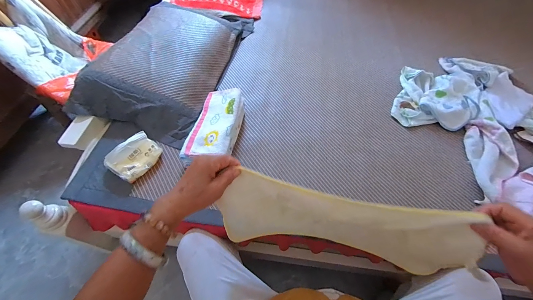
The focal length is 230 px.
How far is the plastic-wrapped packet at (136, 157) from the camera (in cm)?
64.1
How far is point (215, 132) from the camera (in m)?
0.655
